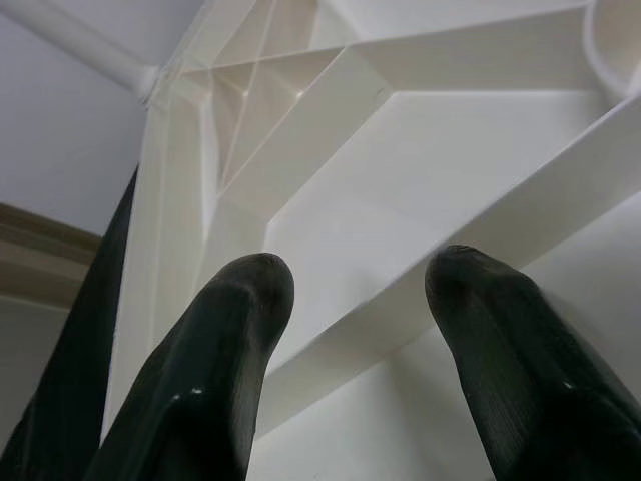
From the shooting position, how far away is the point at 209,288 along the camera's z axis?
7.4 centimetres

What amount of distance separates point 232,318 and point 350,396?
0.084 metres

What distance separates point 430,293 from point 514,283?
0.028m

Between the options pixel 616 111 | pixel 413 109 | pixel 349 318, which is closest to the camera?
pixel 616 111

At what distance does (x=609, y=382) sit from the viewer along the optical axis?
58 millimetres

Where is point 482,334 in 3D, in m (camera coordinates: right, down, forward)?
(0.028, 0.017, 0.073)

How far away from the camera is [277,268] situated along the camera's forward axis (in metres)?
0.091

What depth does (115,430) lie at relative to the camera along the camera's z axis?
0.193 ft

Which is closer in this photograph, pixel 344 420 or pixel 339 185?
pixel 344 420

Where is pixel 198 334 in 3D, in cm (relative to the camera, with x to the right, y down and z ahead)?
(-1.9, 1.4, 6.3)

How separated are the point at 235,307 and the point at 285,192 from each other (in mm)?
160

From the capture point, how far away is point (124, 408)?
0.060 metres

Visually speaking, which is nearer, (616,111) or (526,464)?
(526,464)

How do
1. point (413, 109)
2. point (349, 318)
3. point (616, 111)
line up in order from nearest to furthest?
point (616, 111) < point (349, 318) < point (413, 109)

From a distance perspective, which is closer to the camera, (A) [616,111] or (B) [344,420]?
(A) [616,111]

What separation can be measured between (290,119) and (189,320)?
159 millimetres

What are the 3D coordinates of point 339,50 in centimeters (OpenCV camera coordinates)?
(0.7, -9.3, 19.8)

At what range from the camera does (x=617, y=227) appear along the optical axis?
10.4 centimetres

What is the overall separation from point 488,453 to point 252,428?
43 mm

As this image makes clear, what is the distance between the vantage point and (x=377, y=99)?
19.9cm

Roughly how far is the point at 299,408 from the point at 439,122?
0.405 ft

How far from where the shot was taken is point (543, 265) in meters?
0.114

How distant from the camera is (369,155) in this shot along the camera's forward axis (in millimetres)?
193
